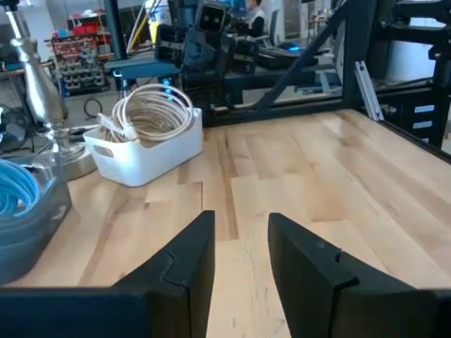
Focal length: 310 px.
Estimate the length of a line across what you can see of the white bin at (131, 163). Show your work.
Actual size ≈ 18.5 cm
Edges: (95, 161), (202, 140)
Apparent size = √((202 - 95)² + (161 - 140)²) = 109 px
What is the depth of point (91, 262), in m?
0.327
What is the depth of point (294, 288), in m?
0.080
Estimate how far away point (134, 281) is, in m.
0.061
